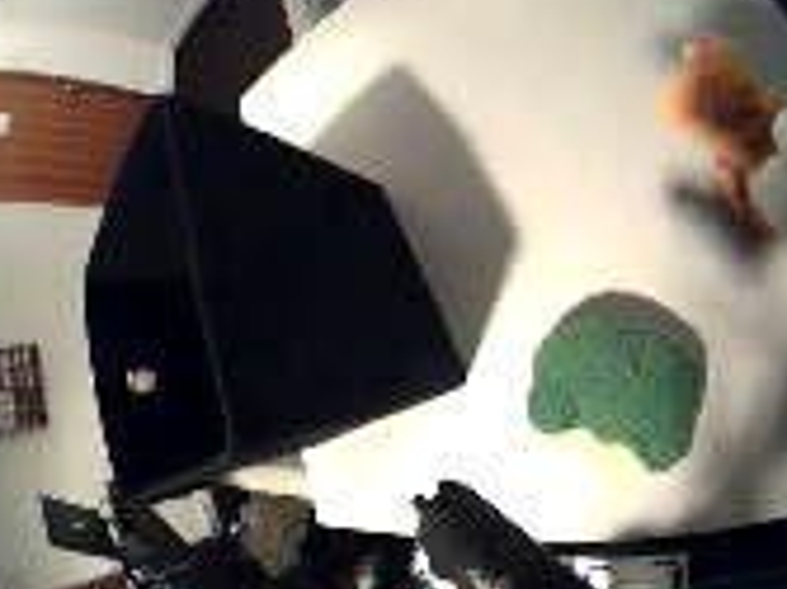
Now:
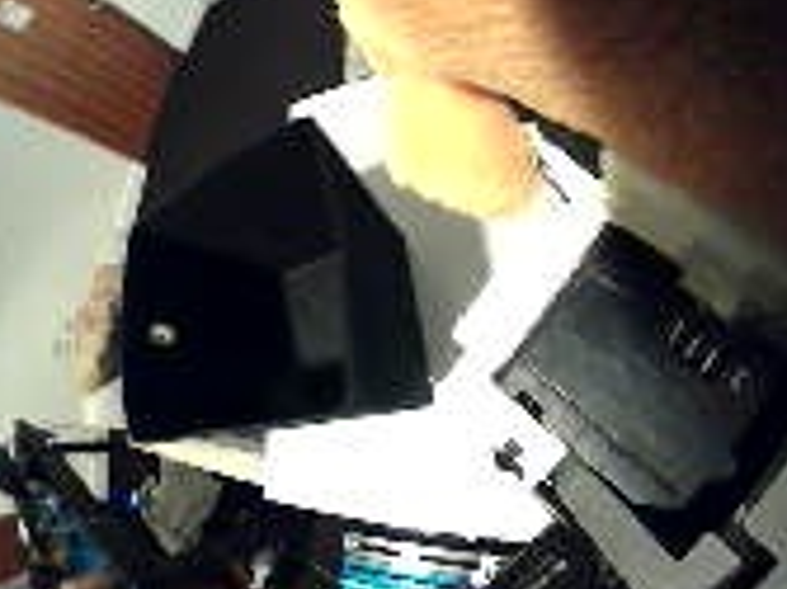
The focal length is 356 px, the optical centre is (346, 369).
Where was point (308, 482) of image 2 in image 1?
[349, 495]
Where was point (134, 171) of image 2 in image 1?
hidden
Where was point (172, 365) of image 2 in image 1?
[158, 408]
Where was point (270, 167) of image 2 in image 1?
[168, 167]
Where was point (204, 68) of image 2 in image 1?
[193, 104]
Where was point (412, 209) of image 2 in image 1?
[382, 153]
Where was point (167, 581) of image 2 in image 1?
out of view
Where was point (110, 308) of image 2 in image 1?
hidden
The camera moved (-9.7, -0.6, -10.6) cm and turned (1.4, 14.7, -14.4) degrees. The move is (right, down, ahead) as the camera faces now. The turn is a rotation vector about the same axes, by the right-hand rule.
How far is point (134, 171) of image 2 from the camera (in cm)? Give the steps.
Match in image 1: hidden, so can't triangulate
Estimated depth: about 232.0 cm
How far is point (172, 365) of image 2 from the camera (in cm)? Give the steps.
Match in image 1: (158, 408)
Lens distortion: too large to triangulate
Estimated depth: about 42.5 cm
